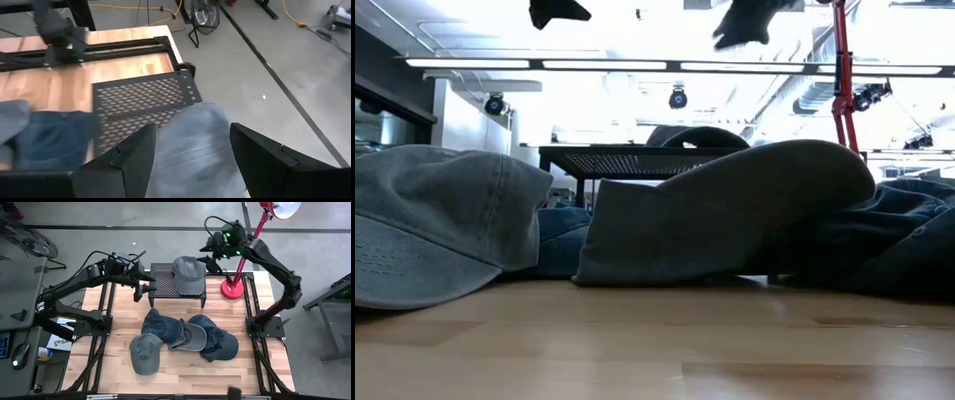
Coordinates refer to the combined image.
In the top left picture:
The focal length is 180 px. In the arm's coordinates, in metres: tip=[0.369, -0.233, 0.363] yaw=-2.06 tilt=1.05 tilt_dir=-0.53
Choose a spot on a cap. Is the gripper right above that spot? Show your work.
Cap: pixel (192, 148)
Going straight down, the gripper lands at: (177, 191)
Offset right in the picture: about 0.019 m
Offset up in the picture: about 0.053 m
Picture right, in the arm's axes = (cos(yaw), sin(yaw)) = (cos(-2.06), sin(-2.06)) = (-0.470, -0.883)
Picture up, in the arm's axes = (-sin(yaw), cos(yaw)) = (0.883, -0.470)
Move = offset right * picture right + offset up * picture up = 0.019 * (-0.470, -0.883) + 0.053 * (0.883, -0.470) = (0.038, -0.042) m
Goal = tip + move = (0.369, -0.233) + (0.038, -0.042) = (0.407, -0.275) m
Length of the move = sqrt(0.038^2 + (-0.042)^2) = 0.057 m
Lined up (within 0.02 m)? 0.057 >= 0.02, so no
